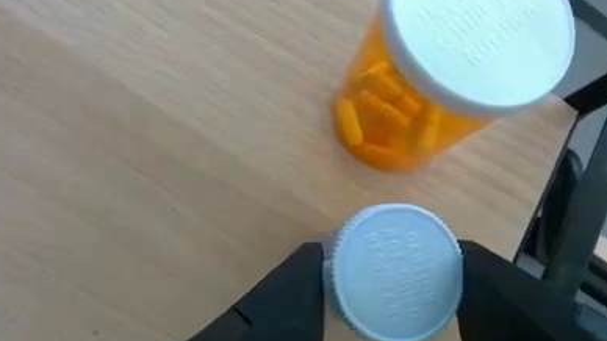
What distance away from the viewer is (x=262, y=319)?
0.071 meters

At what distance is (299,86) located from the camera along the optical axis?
0.165 m

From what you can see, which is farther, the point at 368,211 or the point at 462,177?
the point at 462,177

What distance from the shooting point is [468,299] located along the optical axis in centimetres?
9.3

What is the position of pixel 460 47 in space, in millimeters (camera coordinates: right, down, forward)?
(32, -25, 102)

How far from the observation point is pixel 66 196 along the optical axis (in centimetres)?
14.5

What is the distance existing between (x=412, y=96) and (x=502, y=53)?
21mm

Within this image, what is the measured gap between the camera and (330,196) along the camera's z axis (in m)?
0.157

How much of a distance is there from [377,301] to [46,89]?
115 millimetres

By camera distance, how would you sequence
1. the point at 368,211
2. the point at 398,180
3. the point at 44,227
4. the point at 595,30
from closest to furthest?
1. the point at 368,211
2. the point at 44,227
3. the point at 398,180
4. the point at 595,30

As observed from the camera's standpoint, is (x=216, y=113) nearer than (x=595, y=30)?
Yes

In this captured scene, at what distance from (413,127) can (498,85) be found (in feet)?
0.098

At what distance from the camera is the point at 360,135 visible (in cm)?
15.6

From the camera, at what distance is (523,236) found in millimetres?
164

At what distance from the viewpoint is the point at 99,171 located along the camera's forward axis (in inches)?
5.84

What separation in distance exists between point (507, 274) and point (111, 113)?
0.388 ft

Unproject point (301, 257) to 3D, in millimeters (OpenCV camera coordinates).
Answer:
(0, 16, 96)

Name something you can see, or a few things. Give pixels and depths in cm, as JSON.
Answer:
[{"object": "orange bottle", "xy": [457, 46], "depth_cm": 10.2}, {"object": "small white-capped bottle", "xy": [393, 280], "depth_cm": 9.3}, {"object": "shelf", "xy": [60, 139], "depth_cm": 14.9}]
